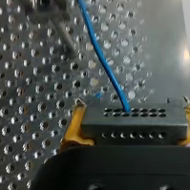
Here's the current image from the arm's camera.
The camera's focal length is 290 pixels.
(1) In three-dimensional space, how far apart are point 140,64 and point 17,26? (Unit: inches)
Solution: 5.6 inches
(2) What's the camera depth reading for point 51,26? (Unit: inches)
Solution: 13.1 inches
(3) Judging from the image, how far is point 51,26 from point 44,86? (Unit: inches)
Solution: 2.7 inches
(4) Tell me the distance between the camera and point 44,86. (Unit: inches)
Solution: 12.9 inches
(5) Tell me how far into the scene point 33,134 sits, measured from the camera. (Unit: inches)
Solution: 12.8 inches
(6) What's the camera's distance to point 17,26? (Unit: inches)
Solution: 13.1 inches
(7) So how far away from us is point 46,95 in this picture? (Unit: inches)
Solution: 12.9 inches
(8) Estimate how far from the lens point 69,103 is. (Unit: inches)
Solution: 12.8 inches
